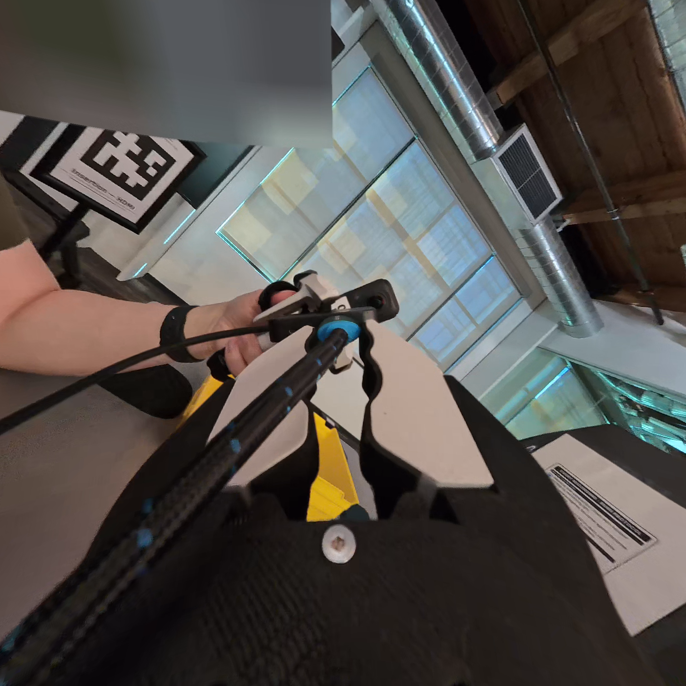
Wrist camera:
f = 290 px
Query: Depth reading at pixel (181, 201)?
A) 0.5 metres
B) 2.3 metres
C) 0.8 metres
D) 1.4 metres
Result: B
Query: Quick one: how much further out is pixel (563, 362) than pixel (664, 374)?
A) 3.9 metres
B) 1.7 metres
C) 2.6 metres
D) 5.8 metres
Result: B
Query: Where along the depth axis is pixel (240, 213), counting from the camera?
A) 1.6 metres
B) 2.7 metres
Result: B
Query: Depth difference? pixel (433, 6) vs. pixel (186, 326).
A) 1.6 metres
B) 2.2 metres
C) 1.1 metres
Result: A
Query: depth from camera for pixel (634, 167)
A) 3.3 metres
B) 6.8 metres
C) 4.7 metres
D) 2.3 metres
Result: D
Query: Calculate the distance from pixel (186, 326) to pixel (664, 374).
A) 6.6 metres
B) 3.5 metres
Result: B
